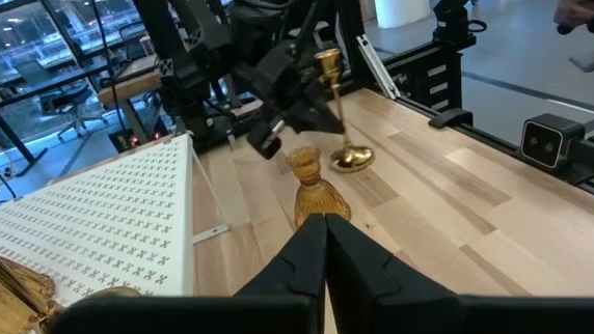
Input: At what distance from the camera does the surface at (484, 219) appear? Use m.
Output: approx. 0.351m
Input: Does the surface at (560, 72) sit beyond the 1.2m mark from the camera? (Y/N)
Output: Y
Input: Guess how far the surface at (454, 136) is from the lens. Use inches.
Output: approx. 20.0in
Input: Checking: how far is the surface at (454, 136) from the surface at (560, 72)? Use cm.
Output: approx. 281.3cm
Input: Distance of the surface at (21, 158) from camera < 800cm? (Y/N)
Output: Y
